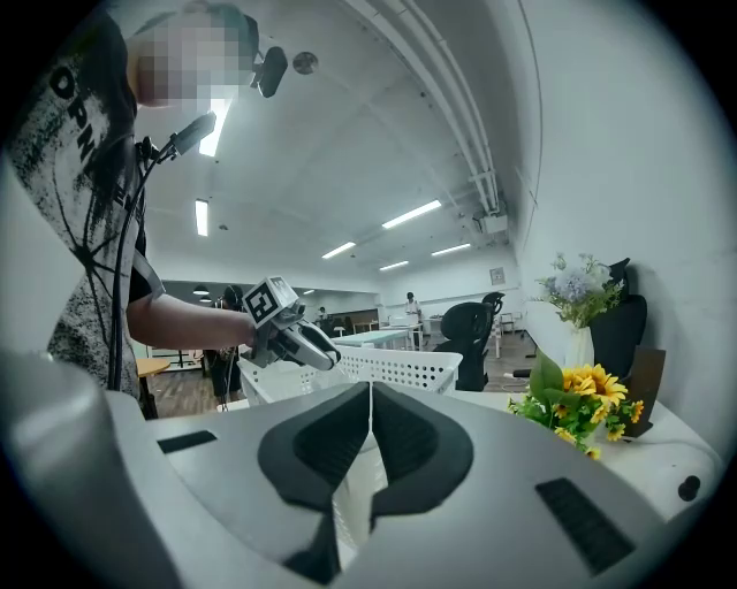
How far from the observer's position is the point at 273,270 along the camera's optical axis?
4.760 metres

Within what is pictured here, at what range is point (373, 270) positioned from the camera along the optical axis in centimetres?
654.5

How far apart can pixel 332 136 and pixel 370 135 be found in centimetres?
56.9

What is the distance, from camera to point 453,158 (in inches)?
94.26

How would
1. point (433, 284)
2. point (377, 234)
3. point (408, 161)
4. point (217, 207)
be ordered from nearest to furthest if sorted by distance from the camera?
point (408, 161), point (217, 207), point (377, 234), point (433, 284)

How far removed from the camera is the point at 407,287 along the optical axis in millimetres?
6053

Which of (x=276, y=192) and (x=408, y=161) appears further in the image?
(x=276, y=192)

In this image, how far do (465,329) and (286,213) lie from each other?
14.825 ft

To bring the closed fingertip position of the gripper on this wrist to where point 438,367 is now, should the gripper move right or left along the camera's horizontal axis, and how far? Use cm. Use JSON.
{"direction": "right", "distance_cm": 12.6}

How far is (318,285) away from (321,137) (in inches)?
163.00

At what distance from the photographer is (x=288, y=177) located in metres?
2.715

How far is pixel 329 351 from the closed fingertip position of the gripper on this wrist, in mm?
226

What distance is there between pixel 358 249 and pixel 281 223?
2.755 m

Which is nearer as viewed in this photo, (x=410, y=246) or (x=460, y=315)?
(x=460, y=315)

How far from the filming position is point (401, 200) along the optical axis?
3.764 metres

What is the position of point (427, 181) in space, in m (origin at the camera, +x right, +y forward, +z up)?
(1.184, 3.099, 2.372)

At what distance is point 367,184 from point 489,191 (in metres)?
2.261

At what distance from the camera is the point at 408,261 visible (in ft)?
19.804

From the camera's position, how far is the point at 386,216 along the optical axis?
14.545 ft

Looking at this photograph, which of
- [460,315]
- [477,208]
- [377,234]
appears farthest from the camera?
[377,234]

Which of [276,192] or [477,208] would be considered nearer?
[276,192]

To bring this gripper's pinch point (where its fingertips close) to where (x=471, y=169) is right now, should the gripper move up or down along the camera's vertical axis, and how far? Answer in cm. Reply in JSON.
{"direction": "up", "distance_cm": 171.2}

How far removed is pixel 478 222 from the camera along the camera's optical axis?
3.500 m

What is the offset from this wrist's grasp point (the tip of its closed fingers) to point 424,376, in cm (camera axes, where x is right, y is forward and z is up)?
(10.8, 19.5, -9.7)

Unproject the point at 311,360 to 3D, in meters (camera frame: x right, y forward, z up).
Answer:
(-0.097, 0.271, -0.107)

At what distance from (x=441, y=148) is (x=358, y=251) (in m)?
4.365

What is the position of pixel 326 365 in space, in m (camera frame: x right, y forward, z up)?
(-0.073, 0.275, -0.115)
